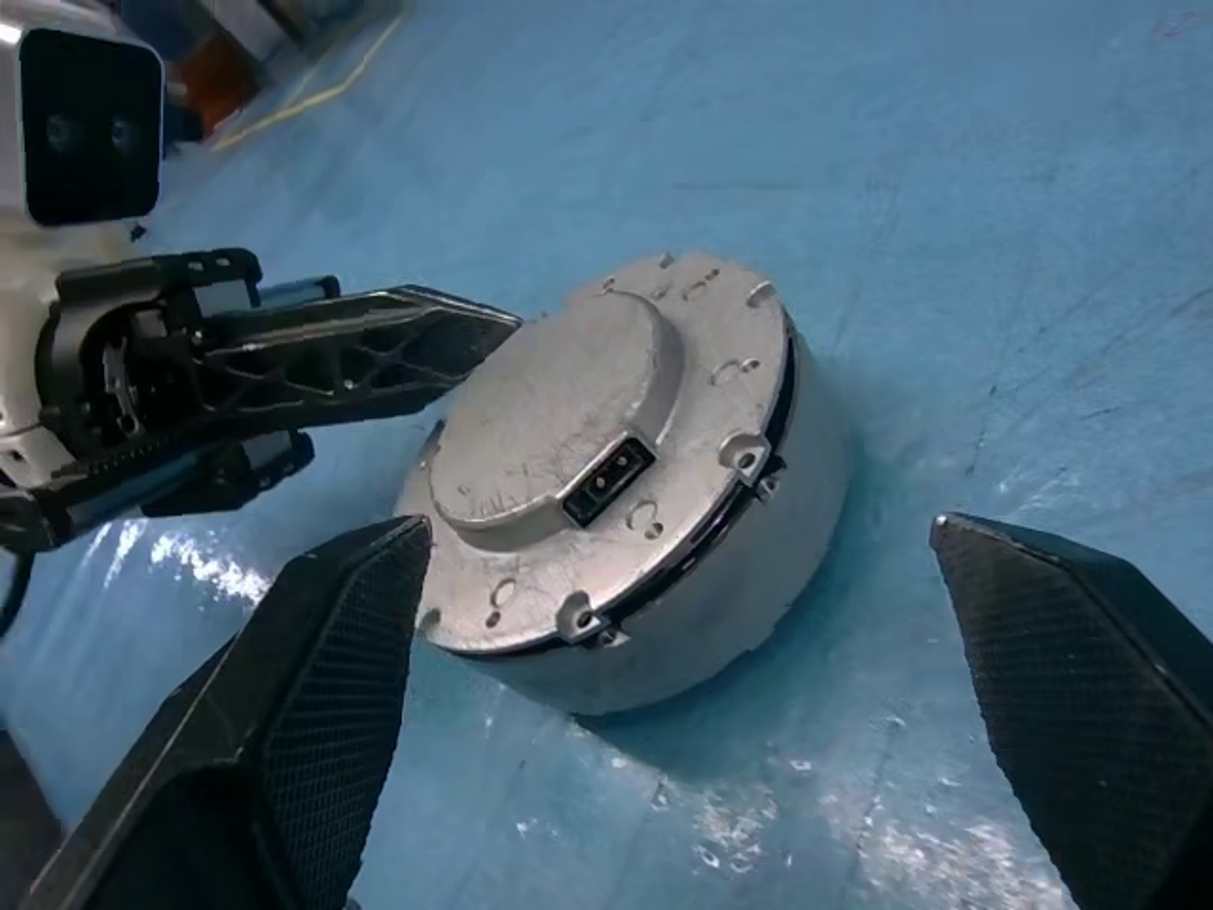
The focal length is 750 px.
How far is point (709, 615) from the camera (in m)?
0.12
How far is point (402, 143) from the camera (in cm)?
47.5
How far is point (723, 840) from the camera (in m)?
0.13
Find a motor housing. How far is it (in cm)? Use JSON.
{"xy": [759, 552], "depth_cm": 12.3}
